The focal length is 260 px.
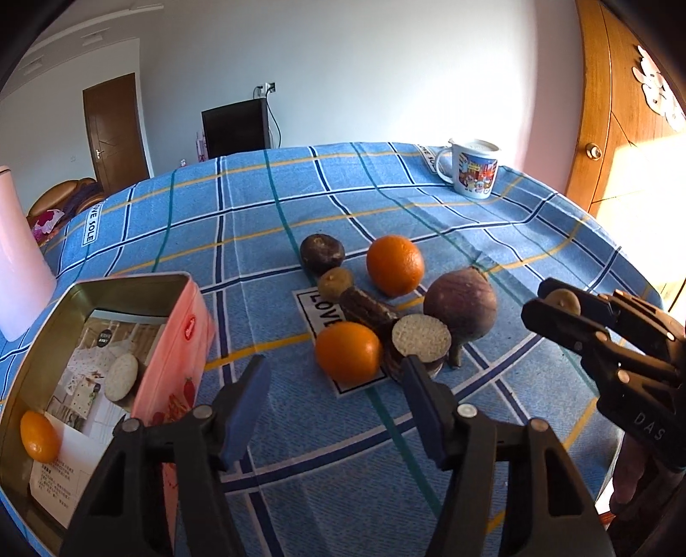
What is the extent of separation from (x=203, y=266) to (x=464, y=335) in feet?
0.760

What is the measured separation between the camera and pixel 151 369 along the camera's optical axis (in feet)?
0.316

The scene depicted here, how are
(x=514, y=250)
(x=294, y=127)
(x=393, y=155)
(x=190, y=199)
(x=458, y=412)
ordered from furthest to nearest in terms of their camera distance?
(x=294, y=127) → (x=393, y=155) → (x=190, y=199) → (x=514, y=250) → (x=458, y=412)

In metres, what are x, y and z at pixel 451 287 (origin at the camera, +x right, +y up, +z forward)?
(0.070, 0.003, 0.147)

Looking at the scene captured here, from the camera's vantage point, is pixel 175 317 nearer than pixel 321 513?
No

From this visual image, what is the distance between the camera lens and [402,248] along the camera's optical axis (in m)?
0.182

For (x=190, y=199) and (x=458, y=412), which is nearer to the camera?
(x=458, y=412)

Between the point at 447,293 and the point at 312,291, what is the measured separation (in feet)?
0.342

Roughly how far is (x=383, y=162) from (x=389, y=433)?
1.386ft

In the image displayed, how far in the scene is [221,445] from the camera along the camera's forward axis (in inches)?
2.43

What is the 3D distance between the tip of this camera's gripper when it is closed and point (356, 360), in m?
0.011

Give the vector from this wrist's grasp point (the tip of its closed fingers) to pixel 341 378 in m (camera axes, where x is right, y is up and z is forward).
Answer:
(0.003, -0.011, 0.005)

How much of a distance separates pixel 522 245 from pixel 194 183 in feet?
1.547

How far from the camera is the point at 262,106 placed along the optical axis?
120.3 centimetres

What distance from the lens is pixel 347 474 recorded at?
0.343ft

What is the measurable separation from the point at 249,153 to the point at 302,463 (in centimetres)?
42.4

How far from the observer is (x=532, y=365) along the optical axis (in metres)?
0.144

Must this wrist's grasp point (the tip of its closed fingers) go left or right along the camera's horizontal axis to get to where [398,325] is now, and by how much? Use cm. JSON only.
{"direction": "right", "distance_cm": 3.6}

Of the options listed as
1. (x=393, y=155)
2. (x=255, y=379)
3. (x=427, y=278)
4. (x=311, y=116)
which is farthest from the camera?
(x=311, y=116)

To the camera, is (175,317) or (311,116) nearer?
(175,317)

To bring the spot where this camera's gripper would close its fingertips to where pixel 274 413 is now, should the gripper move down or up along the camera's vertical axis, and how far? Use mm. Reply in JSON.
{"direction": "down", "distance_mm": 30}

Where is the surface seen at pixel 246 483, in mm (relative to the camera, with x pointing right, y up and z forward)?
(-43, -93, 97)

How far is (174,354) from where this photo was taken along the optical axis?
0.385 feet

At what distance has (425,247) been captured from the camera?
255 mm

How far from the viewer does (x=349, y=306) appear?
156mm

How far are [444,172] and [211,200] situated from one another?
1.331 feet

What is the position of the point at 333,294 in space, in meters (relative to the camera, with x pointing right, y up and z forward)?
(-0.001, -0.001, 0.188)
